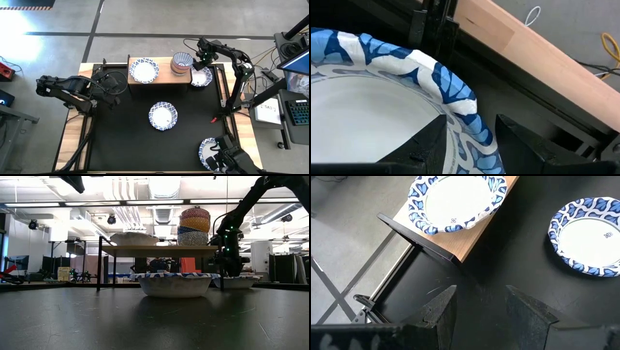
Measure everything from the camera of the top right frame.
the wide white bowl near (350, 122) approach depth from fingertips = 0.021 m.
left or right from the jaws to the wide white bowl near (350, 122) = Left.
